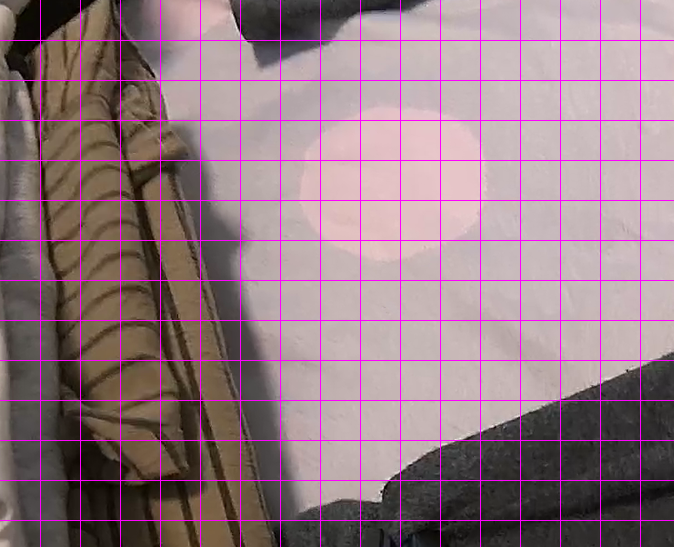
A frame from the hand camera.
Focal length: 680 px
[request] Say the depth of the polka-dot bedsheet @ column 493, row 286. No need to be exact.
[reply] 215 mm from the camera.
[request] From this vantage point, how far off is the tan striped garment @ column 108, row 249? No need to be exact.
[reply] About 200 mm.
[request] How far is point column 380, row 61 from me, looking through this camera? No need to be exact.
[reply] Looks like 281 mm.
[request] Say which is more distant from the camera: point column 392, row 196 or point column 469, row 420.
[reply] The more distant is point column 392, row 196.
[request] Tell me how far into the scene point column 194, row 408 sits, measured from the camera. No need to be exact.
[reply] Estimated at 183 mm.
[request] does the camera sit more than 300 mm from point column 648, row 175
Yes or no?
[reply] no
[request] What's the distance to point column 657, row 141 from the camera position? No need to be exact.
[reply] Approximately 217 mm.
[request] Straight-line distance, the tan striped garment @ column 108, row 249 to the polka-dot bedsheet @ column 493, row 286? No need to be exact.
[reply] Close to 121 mm.
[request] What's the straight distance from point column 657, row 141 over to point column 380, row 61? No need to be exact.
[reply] ~120 mm
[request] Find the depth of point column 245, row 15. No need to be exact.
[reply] Point column 245, row 15 sits about 309 mm away.
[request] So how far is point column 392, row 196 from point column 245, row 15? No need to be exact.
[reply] Roughly 132 mm in a straight line.
